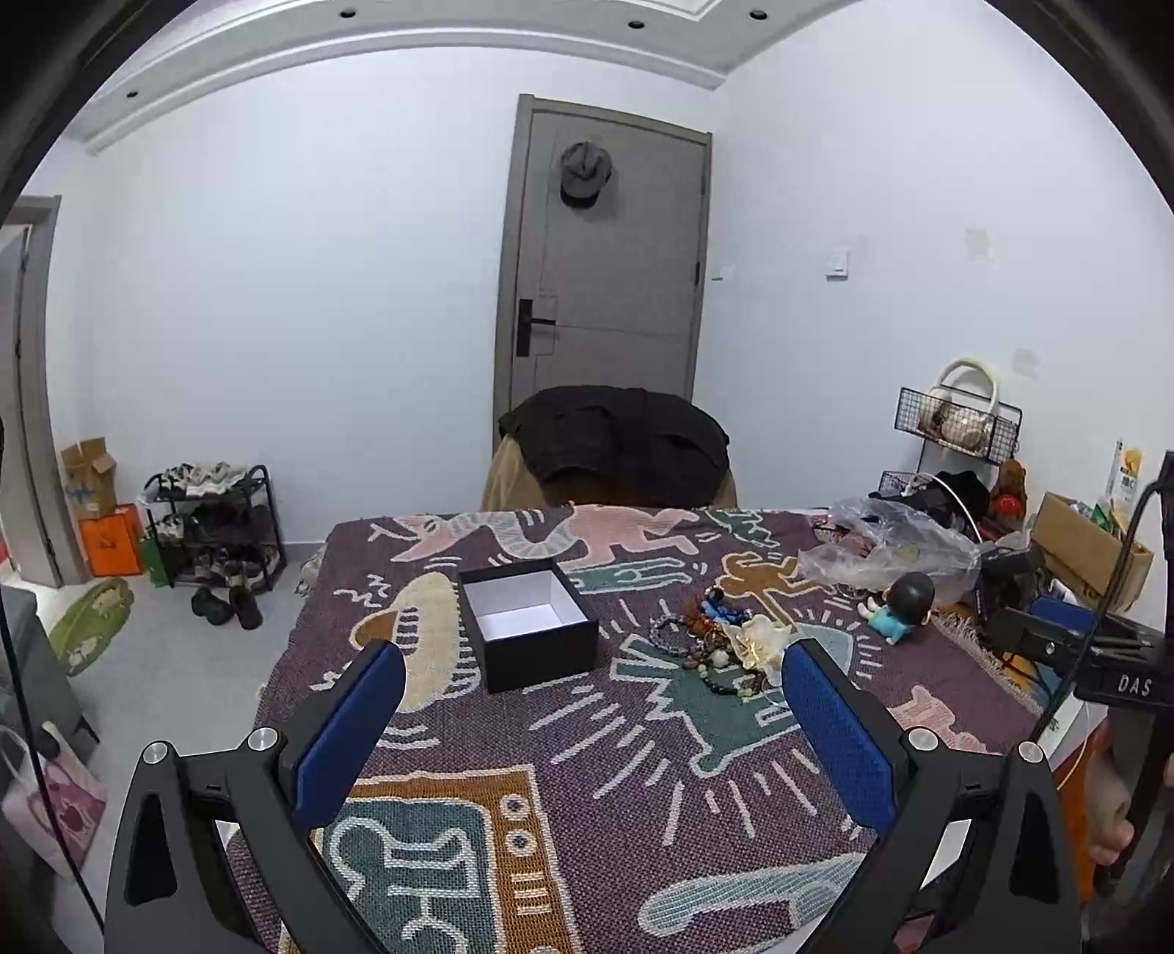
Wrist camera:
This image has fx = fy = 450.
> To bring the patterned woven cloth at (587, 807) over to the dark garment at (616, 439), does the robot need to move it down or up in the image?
up
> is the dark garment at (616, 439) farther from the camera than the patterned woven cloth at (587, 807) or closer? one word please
farther
